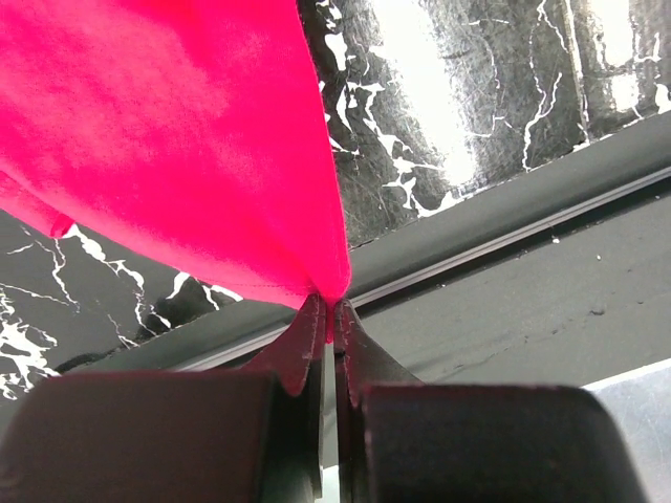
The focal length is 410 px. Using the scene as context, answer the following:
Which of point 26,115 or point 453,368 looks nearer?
point 26,115

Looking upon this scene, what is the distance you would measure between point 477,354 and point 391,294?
2.79 inches

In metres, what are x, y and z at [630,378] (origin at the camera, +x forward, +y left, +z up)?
(0.263, -0.191, -0.080)

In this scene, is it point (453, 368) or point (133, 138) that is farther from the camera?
point (453, 368)

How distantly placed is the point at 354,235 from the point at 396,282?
41 mm

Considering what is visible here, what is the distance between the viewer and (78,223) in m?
0.204

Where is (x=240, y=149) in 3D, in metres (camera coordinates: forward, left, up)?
(0.176, 0.042, 0.046)

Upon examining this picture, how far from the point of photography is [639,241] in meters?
0.213

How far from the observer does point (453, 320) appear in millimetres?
237

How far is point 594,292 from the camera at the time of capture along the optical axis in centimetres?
22.9

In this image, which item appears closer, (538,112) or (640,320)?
(538,112)

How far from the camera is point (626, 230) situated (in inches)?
8.26

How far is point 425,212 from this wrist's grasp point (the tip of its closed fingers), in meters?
0.082

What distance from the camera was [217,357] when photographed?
258 millimetres

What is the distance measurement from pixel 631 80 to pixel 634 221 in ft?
0.237

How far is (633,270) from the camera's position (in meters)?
0.221

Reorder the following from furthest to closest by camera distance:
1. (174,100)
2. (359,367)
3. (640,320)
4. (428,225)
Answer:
(640,320)
(428,225)
(174,100)
(359,367)

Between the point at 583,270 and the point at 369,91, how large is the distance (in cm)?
15.2

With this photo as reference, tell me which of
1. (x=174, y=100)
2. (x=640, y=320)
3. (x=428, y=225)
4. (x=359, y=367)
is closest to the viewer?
(x=359, y=367)

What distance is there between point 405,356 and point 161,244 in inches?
5.46

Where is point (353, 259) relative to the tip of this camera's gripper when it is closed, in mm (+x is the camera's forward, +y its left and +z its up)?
(72, -11, 17)

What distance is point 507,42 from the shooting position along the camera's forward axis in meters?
0.165

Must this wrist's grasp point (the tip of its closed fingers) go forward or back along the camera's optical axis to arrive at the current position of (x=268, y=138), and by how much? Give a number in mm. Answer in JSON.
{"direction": "forward", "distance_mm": 24}

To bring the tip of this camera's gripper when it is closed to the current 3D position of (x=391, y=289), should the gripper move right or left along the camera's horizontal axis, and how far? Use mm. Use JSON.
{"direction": "right", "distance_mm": 33}

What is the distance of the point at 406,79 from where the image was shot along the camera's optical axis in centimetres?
17.1

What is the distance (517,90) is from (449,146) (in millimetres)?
36

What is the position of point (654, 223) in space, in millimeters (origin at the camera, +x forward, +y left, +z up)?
(208, -164, 16)
